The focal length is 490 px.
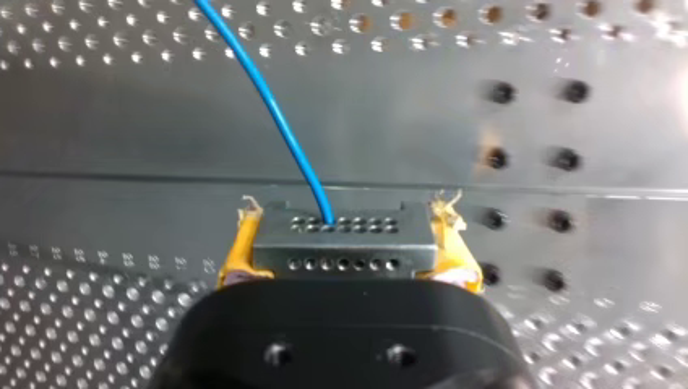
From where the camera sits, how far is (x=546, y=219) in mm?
245

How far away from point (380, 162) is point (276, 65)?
7.7 cm

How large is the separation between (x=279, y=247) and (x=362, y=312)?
1.38 inches

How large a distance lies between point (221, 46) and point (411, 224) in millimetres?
198

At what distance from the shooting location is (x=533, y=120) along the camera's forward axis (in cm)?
23.4

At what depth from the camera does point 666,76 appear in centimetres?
21.4

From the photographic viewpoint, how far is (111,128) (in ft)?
1.01

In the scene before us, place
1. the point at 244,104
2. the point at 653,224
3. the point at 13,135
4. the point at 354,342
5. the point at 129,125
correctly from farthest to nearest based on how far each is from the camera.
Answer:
the point at 13,135, the point at 129,125, the point at 244,104, the point at 653,224, the point at 354,342

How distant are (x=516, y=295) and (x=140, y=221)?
236 mm

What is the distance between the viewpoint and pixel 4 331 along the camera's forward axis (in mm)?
390

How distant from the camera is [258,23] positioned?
10.26 inches

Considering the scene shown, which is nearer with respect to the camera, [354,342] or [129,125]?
[354,342]

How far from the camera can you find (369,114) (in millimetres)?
257

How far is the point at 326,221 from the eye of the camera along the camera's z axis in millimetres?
119

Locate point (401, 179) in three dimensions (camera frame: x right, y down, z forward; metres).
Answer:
(0.030, -0.016, 0.261)

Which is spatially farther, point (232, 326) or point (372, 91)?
point (372, 91)

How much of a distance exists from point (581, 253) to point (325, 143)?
0.14 m

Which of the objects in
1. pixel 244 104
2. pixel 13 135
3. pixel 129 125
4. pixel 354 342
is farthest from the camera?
pixel 13 135

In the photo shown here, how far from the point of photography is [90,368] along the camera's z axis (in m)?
0.37

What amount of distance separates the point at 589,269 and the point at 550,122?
0.253 ft

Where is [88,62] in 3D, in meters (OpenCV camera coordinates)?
(-0.157, -0.089, 0.298)

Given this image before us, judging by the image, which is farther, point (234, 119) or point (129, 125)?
point (129, 125)

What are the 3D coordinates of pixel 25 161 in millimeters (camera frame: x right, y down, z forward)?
(-219, -32, 335)
